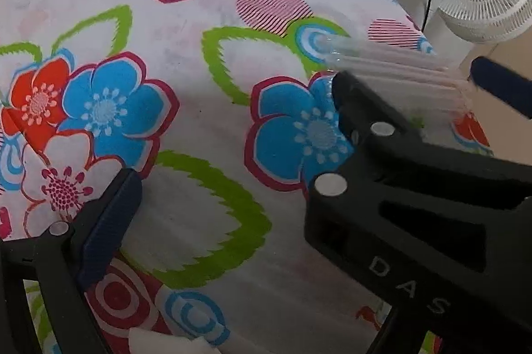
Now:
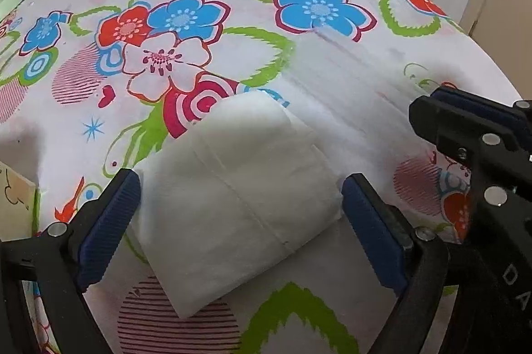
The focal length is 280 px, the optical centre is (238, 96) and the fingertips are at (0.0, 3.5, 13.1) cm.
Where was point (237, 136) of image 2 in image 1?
out of view
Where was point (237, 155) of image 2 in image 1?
out of view
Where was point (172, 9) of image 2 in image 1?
[98, 81]
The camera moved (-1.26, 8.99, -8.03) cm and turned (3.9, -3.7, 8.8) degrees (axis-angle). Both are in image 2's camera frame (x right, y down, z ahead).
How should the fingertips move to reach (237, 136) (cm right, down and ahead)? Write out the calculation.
Same point in image 1: out of view, so can't triangulate
Depth ≈ 12.3 cm
Right of the camera = (x − centre x) × depth ÷ focal length = (237 − 238) × 12.3 ÷ 280 = 0.0 cm
Down from the camera = (y − centre y) × depth ÷ focal length = (136 − 96) × 12.3 ÷ 280 = 1.8 cm
Offset = (right, down, depth) − fingertips = (0.0, 1.8, 12.3) − (0.0, 3.5, 13.1) = (0.0, -1.7, -0.8) cm
Would the fingertips close on that exact spot? no
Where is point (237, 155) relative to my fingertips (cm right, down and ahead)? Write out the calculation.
Same point in image 1: out of view, so can't triangulate
Depth ≈ 11.8 cm
Right of the camera = (x − centre x) × depth ÷ focal length = (237 − 238) × 11.8 ÷ 280 = 0.0 cm
Down from the camera = (y − centre y) × depth ÷ focal length = (155 − 96) × 11.8 ÷ 280 = 2.5 cm
Offset = (right, down, depth) − fingertips = (0.0, 2.5, 11.8) − (0.0, 3.5, 13.1) = (0.0, -1.0, -1.3) cm
Would the fingertips close on that exact spot? maybe
